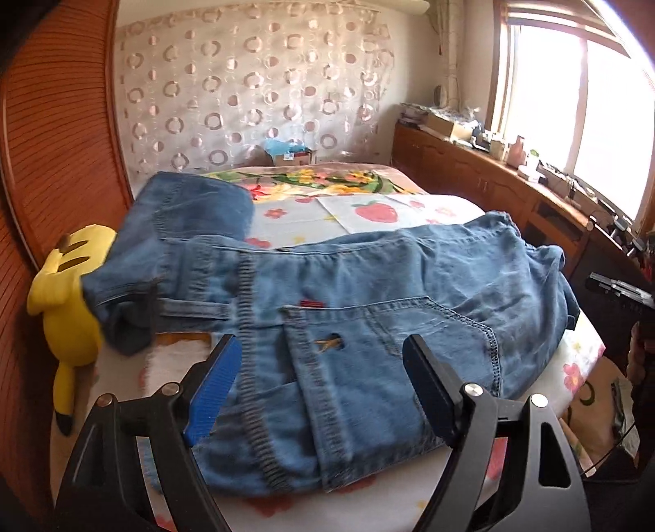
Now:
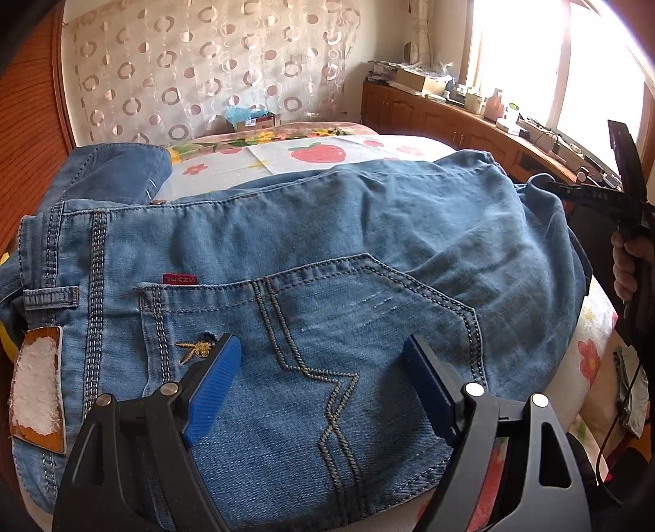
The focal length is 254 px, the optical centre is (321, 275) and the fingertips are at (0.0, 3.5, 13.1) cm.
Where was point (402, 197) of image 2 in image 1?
[445, 259]
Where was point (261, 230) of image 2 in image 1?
[358, 277]
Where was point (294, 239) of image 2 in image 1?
[382, 284]
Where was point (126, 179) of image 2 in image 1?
[227, 215]
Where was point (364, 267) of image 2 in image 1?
[426, 304]
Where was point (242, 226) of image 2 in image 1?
[345, 272]
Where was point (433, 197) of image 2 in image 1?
[464, 258]
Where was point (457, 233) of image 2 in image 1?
[480, 285]
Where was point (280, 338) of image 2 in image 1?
[384, 337]
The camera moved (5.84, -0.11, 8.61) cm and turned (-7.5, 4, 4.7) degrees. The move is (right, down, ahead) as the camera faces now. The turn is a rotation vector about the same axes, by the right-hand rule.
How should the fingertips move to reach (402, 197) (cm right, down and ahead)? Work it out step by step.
Match in image 1: (445, 259)
Lens distortion: too large to triangulate
Depth by eye ≈ 19.1 cm
Right of the camera ≈ 6.6 cm
Down from the camera ≈ -6.4 cm
From the fingertips = (right, down, depth) - fingertips = (6.6, -6.4, 19.1) - (0.0, 3.5, 13.1) = (6.6, -9.9, 6.0) cm
Is that point where the fingertips would close? no
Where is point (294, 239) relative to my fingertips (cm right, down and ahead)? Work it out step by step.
Match in image 1: (382, 284)
Lens distortion: small
With the camera's turn undone = (382, 284) rotated by (7.5, -4, -4.7) degrees = (363, 247)
Parallax in x = 363 - 294 = 69 px
Pixels from centre = 363 - 321 = 42 px
Depth = (focal length · move right - pixels from centre · move ahead) / parallax = (254 · 5.84 - 42 · 8.61) / 69 = (1483.36 - 361.62) / 69 = 1121.74 / 69 = 16.3 cm
Right of the camera = (x - centre x) · depth / focal length = (294 - 321) · 16.3 / 254 = -1.7 cm
Down from the camera = (y - centre y) · depth / focal length = (239 - 275) · 16.3 / 254 = -2.3 cm
From the fingertips = (right, down, depth) - fingertips = (-1.7, -2.3, 16.3) - (0.0, 3.5, 13.1) = (-1.7, -5.8, 3.2) cm
Is that point where the fingertips would close? no
